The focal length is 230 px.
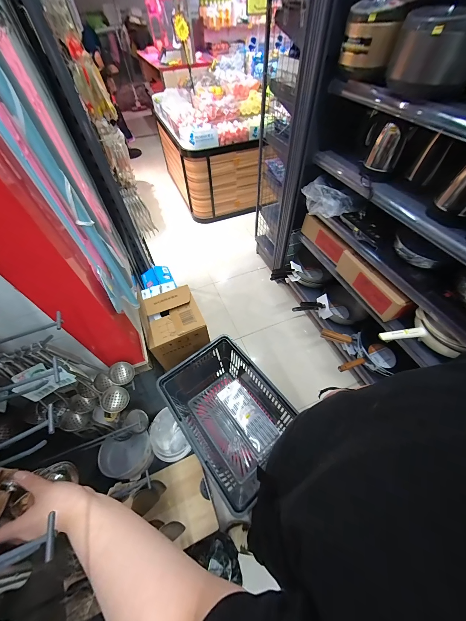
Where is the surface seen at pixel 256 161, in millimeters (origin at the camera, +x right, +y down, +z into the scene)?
(234, -1481, 2296)

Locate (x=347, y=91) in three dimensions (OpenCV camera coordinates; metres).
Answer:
(0.492, -0.943, 0.992)

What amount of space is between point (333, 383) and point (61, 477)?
4.811 ft

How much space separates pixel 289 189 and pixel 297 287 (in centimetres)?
68.5

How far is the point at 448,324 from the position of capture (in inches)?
35.90

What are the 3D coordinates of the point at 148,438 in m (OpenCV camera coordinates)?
(-0.405, 0.615, 1.106)

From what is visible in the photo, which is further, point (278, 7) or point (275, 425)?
point (278, 7)

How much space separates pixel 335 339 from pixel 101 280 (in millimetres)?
1290

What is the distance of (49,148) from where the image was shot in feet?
1.457

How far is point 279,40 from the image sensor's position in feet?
5.992

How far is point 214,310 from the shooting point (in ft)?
6.321

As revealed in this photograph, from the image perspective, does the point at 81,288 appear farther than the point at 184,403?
No

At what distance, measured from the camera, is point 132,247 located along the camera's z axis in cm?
121.6

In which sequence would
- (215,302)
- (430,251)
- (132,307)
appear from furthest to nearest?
(215,302) → (430,251) → (132,307)

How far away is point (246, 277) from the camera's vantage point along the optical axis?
2059 mm

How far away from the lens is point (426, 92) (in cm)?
75.4

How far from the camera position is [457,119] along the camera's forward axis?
2.323ft

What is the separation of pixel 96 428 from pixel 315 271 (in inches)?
67.19

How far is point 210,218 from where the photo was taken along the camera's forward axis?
8.898ft

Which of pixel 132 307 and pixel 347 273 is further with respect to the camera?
pixel 347 273

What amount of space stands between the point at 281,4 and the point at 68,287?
1.581m

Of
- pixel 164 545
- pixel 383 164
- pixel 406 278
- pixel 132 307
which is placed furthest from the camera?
pixel 383 164

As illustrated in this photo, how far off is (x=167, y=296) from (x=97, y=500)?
2.223 ft
